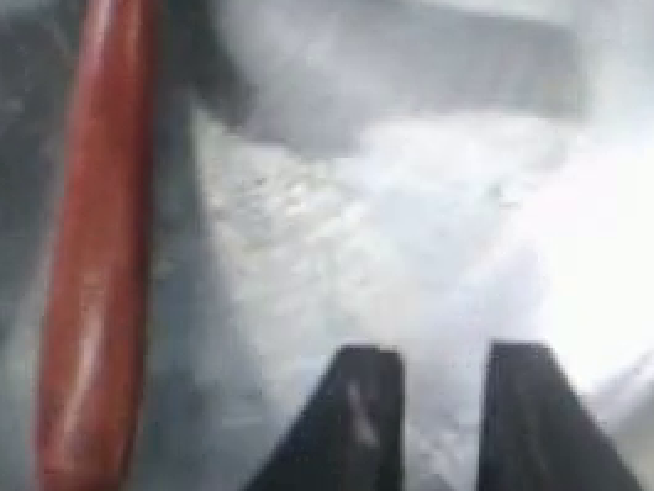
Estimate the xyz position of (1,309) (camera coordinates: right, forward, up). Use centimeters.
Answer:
(-4.6, 18.4, -0.9)

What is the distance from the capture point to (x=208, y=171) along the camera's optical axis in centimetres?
18.1

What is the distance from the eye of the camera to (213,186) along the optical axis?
18.2 cm

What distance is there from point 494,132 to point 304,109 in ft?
0.097

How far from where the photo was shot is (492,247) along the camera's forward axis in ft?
0.627

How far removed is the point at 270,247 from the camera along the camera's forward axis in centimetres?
18.7

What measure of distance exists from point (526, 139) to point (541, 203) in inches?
0.43

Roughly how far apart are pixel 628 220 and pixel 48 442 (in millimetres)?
93

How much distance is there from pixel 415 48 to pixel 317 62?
0.048 ft

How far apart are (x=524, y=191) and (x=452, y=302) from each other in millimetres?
21

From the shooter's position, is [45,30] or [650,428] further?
[650,428]

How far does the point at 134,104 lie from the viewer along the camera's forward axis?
169 mm

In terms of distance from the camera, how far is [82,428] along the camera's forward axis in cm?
18.6

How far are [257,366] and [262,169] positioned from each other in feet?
0.105

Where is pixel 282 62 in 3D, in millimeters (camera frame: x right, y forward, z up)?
(-7, 176, 26)

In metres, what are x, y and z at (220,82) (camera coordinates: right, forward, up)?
(-0.015, 0.176, 0.023)

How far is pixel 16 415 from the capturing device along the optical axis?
0.619 feet

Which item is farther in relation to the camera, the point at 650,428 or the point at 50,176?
the point at 650,428

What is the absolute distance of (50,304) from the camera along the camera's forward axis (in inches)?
7.03

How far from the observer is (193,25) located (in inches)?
6.79

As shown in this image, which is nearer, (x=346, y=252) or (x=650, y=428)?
(x=346, y=252)
